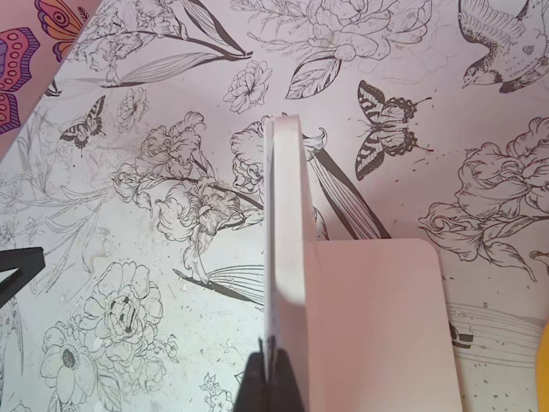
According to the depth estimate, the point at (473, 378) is 26.6 cm from the camera.
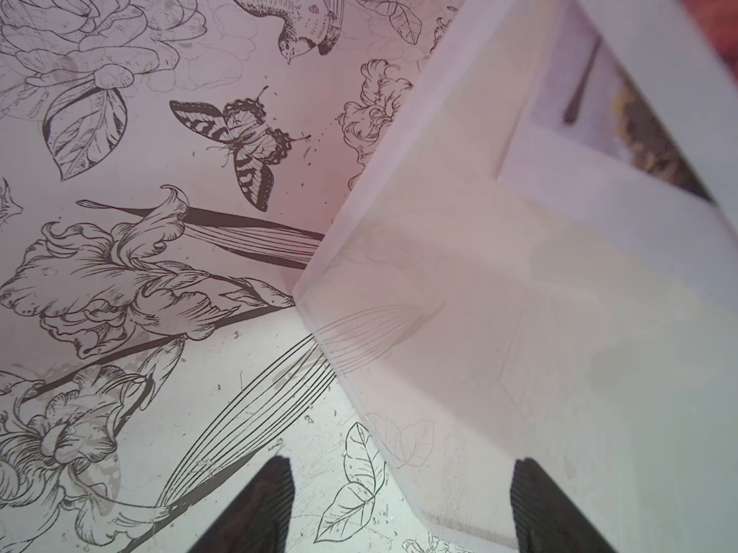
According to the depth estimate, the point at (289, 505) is 10.0 cm from the camera.
